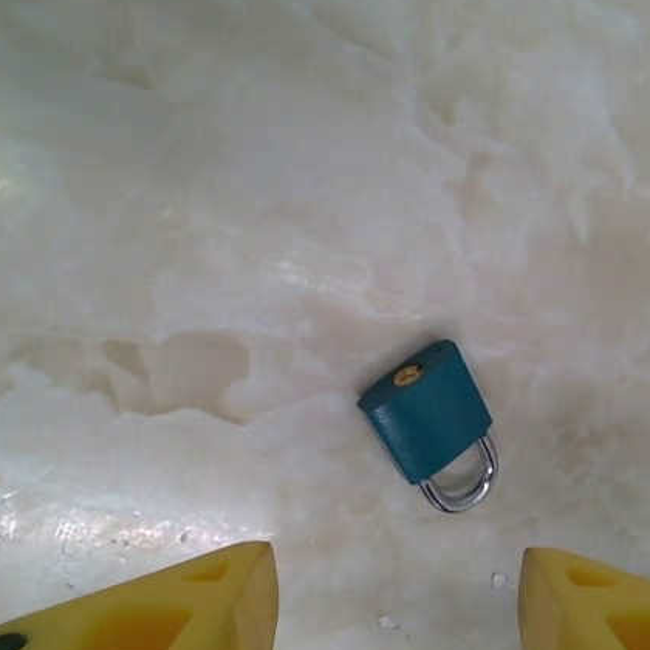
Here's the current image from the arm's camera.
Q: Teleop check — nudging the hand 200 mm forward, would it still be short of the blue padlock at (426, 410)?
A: No.
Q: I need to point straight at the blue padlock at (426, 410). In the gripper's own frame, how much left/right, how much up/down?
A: Right by 9 mm, down by 29 mm.
